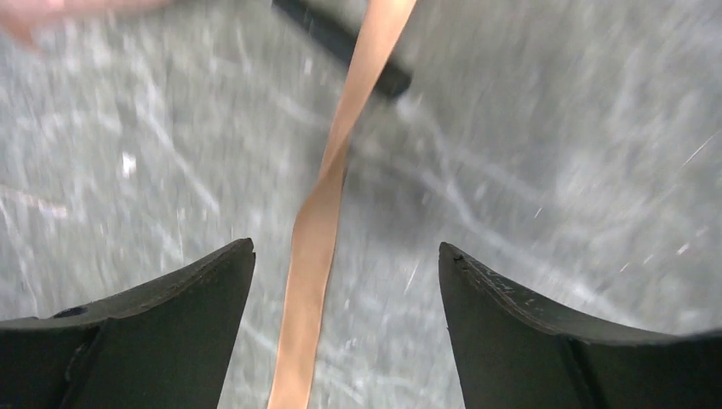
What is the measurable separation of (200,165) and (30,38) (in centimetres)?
14.0

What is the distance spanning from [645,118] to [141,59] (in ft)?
0.902

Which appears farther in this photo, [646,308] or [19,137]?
[19,137]

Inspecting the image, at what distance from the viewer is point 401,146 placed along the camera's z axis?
0.645 feet

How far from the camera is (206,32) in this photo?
0.209m

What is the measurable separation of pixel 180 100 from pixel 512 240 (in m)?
0.207

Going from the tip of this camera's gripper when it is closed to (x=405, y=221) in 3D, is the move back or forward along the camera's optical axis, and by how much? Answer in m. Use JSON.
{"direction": "forward", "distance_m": 0.054}

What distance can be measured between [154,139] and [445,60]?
7.11 inches

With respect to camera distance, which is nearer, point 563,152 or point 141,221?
point 563,152

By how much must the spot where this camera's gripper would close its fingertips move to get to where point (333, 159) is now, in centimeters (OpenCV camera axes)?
(-0.9, -4.4, 5.6)

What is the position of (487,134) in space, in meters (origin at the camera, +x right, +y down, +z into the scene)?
(0.065, -0.037, 0.186)

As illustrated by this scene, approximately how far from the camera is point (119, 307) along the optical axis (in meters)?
0.080

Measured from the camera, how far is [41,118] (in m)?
0.245

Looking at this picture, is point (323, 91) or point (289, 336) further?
point (289, 336)

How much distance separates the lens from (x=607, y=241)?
0.600 ft

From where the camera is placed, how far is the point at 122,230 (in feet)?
0.811

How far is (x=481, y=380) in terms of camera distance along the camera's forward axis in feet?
0.313

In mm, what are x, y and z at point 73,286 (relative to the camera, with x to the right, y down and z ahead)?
(-209, 58, 266)

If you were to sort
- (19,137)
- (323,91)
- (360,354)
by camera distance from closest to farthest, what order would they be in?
(323,91), (360,354), (19,137)

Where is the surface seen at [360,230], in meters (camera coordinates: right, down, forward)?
(0.000, 0.014, 0.210)

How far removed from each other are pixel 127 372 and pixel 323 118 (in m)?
0.158

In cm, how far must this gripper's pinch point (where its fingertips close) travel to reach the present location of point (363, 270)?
6.8

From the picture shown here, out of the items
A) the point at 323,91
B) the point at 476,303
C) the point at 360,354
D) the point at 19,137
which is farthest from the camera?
the point at 19,137

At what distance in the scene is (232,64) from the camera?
209 millimetres

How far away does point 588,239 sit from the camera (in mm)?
185

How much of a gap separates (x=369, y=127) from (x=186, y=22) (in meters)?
0.124

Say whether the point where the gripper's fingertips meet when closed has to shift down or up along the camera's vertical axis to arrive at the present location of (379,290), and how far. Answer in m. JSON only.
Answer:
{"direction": "down", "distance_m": 0.031}
